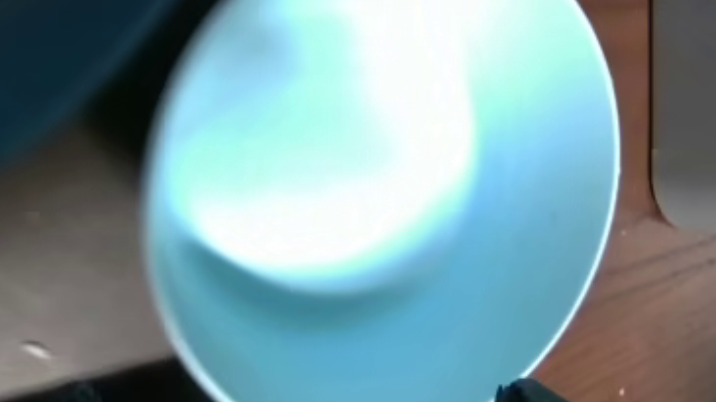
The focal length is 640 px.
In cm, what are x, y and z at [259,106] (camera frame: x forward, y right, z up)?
(16.4, -2.6, 2.5)

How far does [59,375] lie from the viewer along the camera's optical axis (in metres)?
0.159

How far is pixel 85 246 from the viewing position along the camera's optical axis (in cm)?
15.6

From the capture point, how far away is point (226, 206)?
0.545 ft

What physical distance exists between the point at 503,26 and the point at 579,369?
147 mm

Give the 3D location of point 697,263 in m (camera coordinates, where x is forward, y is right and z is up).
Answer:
(0.270, 0.136, -0.025)

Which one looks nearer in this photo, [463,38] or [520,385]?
[520,385]

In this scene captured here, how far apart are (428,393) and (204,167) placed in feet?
0.267

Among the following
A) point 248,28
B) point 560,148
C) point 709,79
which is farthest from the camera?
point 709,79

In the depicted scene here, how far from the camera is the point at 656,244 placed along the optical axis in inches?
10.09

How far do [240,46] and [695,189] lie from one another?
173 millimetres

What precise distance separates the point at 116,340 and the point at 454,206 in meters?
0.103

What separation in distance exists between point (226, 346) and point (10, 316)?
55mm

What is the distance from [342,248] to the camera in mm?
185

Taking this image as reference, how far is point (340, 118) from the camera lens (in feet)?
0.577

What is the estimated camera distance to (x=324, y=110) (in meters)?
0.173

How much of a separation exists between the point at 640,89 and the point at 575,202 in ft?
0.281

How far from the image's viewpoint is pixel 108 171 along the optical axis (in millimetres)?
154

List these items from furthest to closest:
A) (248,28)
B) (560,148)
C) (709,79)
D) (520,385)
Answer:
1. (709,79)
2. (560,148)
3. (248,28)
4. (520,385)

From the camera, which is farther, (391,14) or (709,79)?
(709,79)

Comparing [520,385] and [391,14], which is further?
[391,14]

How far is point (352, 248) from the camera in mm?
186

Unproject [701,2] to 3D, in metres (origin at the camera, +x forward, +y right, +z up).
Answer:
(0.218, 0.112, 0.065)
